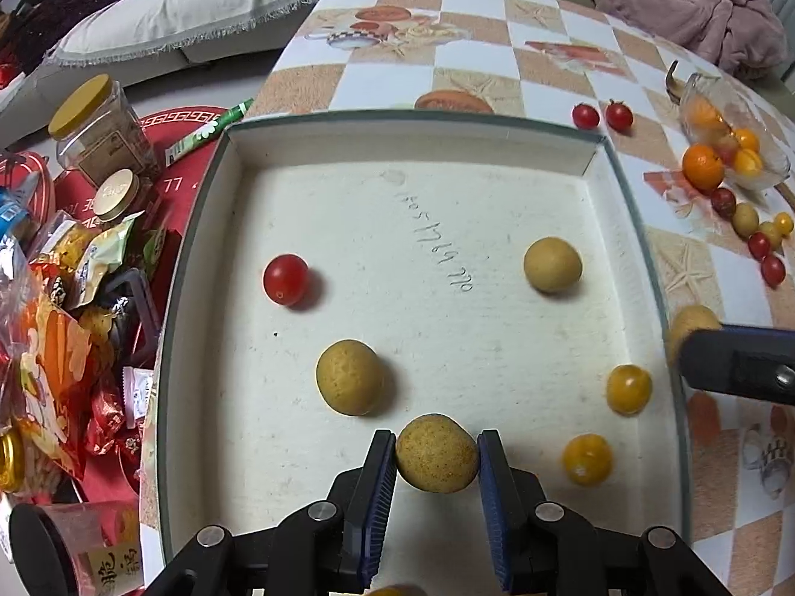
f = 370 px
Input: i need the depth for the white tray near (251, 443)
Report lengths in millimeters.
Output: 139 millimeters
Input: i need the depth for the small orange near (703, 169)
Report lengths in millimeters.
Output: 200 millimeters
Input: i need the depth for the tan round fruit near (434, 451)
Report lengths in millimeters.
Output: 105 millimeters
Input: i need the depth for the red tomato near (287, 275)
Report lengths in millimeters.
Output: 142 millimeters
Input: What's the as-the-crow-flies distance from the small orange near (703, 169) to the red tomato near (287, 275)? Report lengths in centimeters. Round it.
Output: 28 centimeters
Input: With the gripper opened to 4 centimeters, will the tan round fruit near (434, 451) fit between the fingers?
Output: yes
